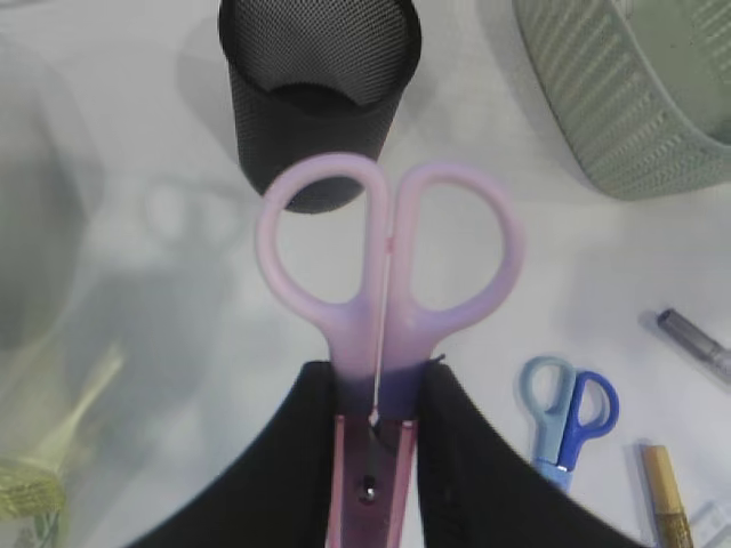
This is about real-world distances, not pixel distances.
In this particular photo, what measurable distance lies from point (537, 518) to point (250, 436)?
229 millimetres

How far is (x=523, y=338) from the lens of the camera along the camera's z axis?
1.022 feet

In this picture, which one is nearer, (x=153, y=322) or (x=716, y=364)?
(x=153, y=322)

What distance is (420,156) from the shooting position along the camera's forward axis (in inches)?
13.26

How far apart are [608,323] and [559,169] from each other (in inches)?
3.84

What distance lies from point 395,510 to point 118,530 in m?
0.19

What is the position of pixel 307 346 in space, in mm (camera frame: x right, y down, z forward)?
(-30, 48, 292)

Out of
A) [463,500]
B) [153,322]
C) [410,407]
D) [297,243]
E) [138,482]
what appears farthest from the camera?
[297,243]

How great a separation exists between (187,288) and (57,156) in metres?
0.10

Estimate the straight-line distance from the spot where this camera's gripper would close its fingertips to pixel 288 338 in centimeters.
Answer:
17.7

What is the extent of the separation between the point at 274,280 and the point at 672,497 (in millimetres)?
271

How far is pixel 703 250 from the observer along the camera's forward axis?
13.60 inches

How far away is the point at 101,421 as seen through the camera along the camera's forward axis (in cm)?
26.7

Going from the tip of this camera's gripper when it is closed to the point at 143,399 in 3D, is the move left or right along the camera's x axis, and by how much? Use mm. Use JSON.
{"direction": "left", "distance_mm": 110}

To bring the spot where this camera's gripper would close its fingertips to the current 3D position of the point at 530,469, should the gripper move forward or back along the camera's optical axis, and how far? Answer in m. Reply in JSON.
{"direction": "back", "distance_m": 0.041}

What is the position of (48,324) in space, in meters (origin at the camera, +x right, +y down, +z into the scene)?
(-0.155, 0.034, 0.276)

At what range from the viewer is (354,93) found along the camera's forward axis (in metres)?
0.32

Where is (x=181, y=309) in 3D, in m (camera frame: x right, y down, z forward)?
(-0.094, 0.028, 0.288)

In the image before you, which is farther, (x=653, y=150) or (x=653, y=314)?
(x=653, y=314)

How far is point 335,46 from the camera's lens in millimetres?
289

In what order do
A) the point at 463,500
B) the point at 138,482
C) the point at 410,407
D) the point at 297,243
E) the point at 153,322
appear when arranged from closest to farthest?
1. the point at 463,500
2. the point at 410,407
3. the point at 138,482
4. the point at 153,322
5. the point at 297,243

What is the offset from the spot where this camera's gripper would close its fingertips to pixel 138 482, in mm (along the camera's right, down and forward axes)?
(-107, 73, 141)

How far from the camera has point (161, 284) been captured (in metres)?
0.29

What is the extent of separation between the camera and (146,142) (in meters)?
0.31

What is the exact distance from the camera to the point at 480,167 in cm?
34.1

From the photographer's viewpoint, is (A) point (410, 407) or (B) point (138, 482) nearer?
(A) point (410, 407)

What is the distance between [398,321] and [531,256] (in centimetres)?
23.7
